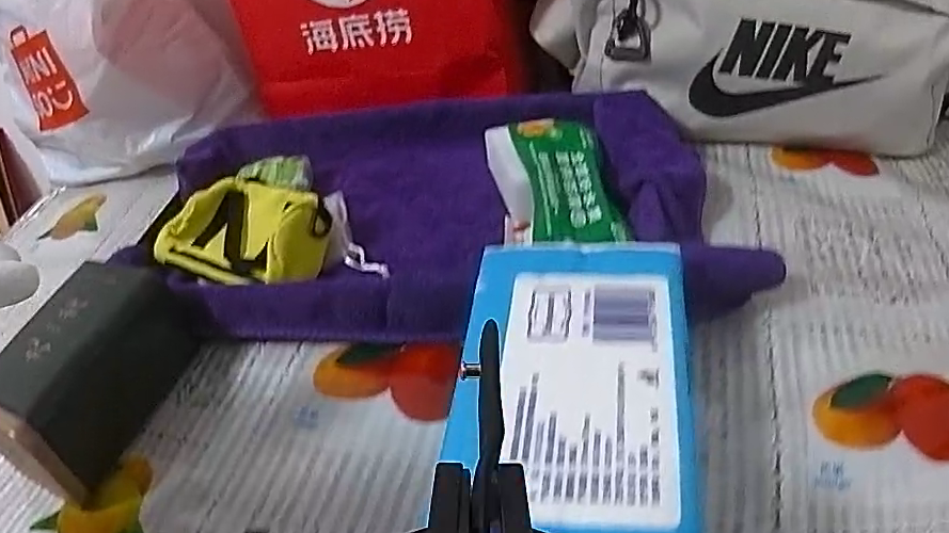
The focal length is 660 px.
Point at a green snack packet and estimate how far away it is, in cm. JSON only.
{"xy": [544, 164], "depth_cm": 37.1}
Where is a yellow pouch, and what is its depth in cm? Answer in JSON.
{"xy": [236, 231], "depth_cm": 39.1}
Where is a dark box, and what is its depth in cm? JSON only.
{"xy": [76, 386], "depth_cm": 27.6}
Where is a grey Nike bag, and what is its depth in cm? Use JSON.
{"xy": [823, 25], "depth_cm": 37.0}
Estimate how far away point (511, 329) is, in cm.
25.5
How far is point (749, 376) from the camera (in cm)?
29.3
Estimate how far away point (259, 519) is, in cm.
27.4
